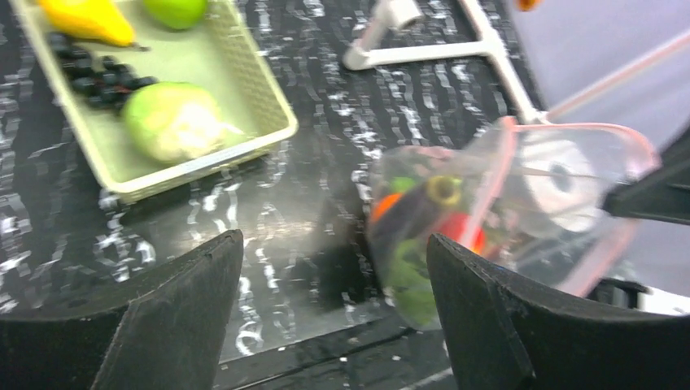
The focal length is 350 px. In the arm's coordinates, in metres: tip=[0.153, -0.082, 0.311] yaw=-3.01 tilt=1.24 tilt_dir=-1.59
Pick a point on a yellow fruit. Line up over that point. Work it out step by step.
Yellow fruit: at (89, 19)
Where the gripper would land: (232, 291)
Error right in the picture ≈ -0.190 m
Error up in the picture ≈ 0.281 m
Picture right, in the arm's axes = (cos(yaw), sin(yaw)) = (cos(-3.01), sin(-3.01)) = (-0.991, -0.131)
Picture up, in the arm's axes = (-sin(yaw), cos(yaw)) = (0.131, -0.991)
Move = error right · picture right + error up · picture up = -0.190 · (-0.991, -0.131) + 0.281 · (0.131, -0.991) = (0.225, -0.254) m
New position = tip + move = (0.153, -0.082) + (0.225, -0.254) = (0.378, -0.336) m
Distance to move = √(0.225² + (-0.254)²) = 0.339 m
Already lined up (within 0.02 m)? 0.339 ≥ 0.02, so no
